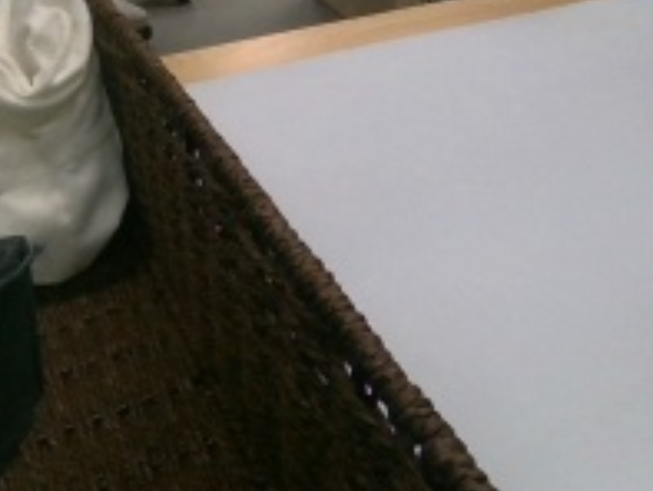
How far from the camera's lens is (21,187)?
29.2 centimetres

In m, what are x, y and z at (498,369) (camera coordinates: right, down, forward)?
(0.069, 0.050, 0.296)

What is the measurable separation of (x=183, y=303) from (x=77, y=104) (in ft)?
0.303

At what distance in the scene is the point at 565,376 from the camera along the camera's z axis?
0.966 ft

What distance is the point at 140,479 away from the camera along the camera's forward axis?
0.801ft

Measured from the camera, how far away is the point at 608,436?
27.3 cm

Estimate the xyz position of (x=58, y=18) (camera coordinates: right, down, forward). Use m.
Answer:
(-0.109, -0.092, 0.282)

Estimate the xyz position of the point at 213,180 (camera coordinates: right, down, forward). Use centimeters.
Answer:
(-3.1, -1.8, 19.8)

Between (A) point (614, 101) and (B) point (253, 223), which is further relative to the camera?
(A) point (614, 101)

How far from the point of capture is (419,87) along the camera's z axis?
48.5 centimetres

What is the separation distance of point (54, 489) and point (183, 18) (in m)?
2.003

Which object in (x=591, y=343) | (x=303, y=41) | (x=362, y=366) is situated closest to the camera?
(x=362, y=366)

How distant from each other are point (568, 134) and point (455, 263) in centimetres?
14.7

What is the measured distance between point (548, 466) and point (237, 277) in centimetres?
13.8

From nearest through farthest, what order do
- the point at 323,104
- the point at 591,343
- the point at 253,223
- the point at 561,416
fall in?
the point at 253,223 < the point at 561,416 < the point at 591,343 < the point at 323,104

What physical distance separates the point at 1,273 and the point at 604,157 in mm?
396

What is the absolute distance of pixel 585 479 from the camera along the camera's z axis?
25.9 centimetres

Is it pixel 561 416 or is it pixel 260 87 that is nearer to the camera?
pixel 561 416

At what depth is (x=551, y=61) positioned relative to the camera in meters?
0.518

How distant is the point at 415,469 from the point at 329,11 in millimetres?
2128

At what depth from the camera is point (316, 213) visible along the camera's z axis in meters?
0.374

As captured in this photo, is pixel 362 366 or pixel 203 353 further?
pixel 203 353

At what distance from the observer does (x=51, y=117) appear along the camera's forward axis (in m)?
0.284
